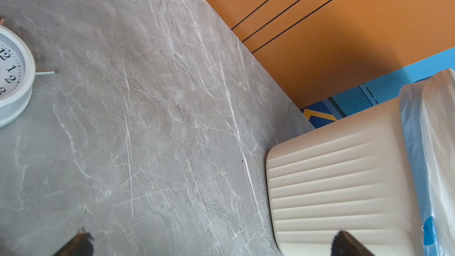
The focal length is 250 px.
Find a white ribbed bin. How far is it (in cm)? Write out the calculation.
Position in the image: (339, 177)
Edges: (271, 216), (414, 190)
Span in pixels = √((414 − 271)² + (216 − 190)²) = 145 px
Real span ≈ 21.1 cm
Depth = focal length × real span ÷ span in pixels = 250 × 21.1 ÷ 145 = 36.4 cm
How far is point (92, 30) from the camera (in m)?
0.331
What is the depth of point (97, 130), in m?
0.294
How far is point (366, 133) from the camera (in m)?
0.339
